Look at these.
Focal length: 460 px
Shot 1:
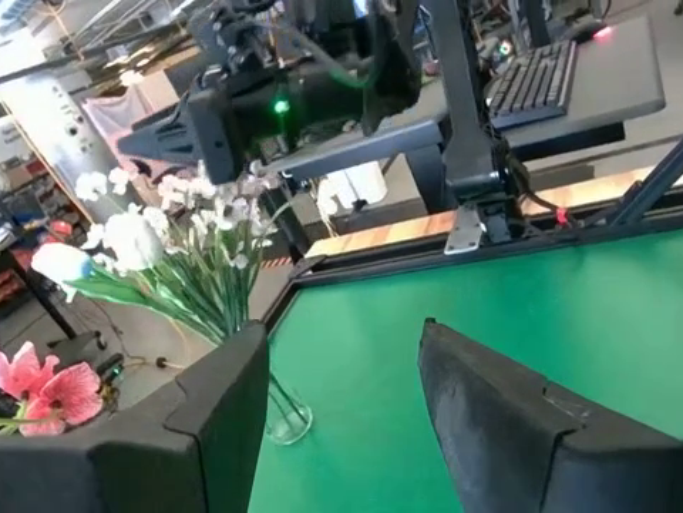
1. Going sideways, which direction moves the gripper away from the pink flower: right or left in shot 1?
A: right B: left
A
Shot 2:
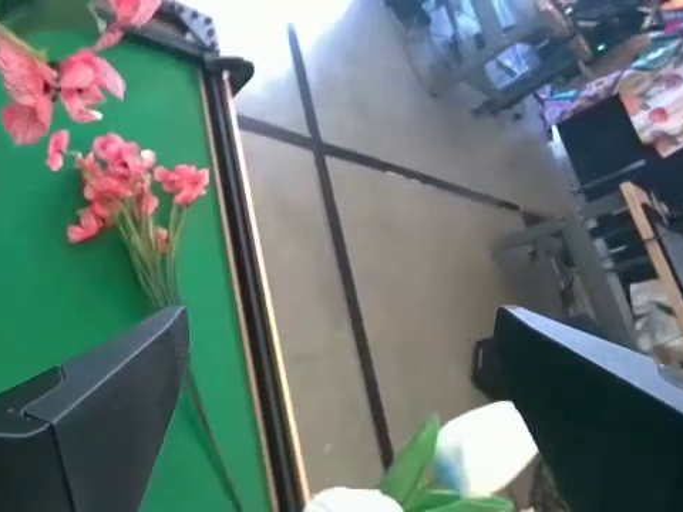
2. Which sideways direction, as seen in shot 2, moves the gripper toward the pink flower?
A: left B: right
A
